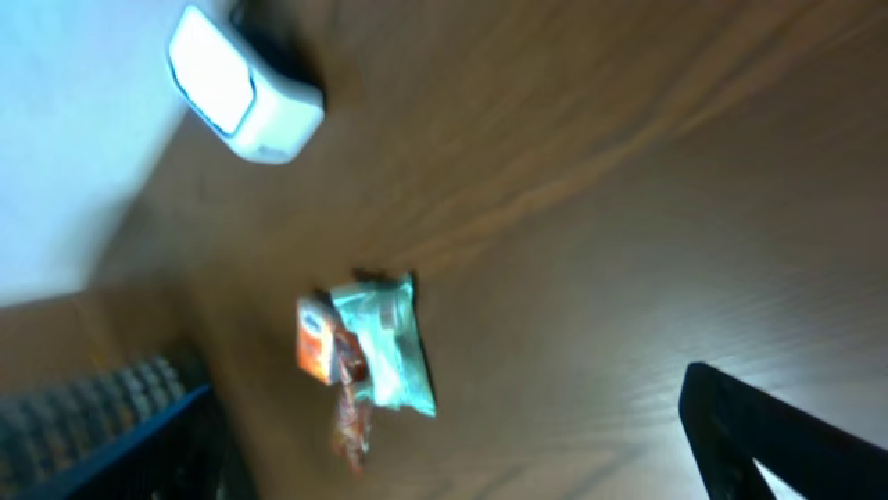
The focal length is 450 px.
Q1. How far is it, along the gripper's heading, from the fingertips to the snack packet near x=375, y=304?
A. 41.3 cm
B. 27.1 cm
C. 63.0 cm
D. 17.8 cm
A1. B

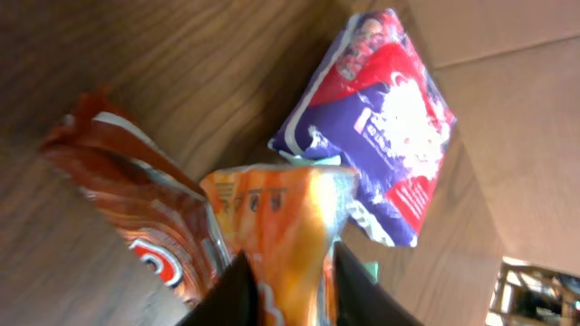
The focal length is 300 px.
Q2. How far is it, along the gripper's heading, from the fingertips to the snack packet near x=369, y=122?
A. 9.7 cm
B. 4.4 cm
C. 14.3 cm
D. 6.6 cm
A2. A

